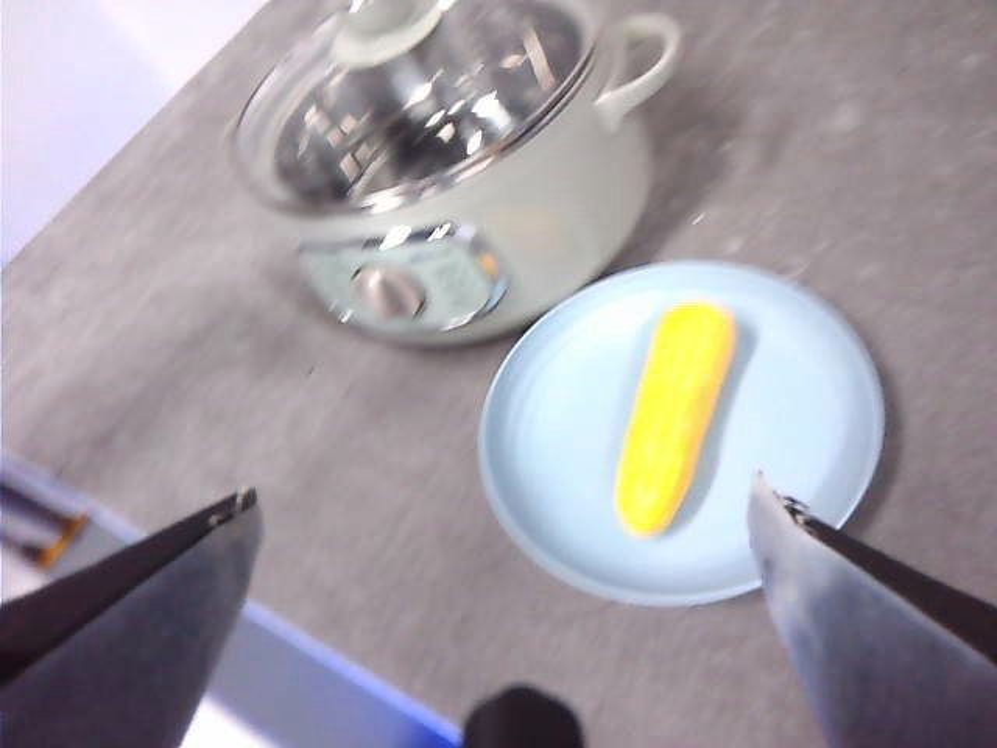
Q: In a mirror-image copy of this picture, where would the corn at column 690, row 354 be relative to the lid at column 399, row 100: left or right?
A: Left.
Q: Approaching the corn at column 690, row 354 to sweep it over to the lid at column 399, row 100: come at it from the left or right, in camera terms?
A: Right.
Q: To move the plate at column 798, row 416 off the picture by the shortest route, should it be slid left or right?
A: Right.
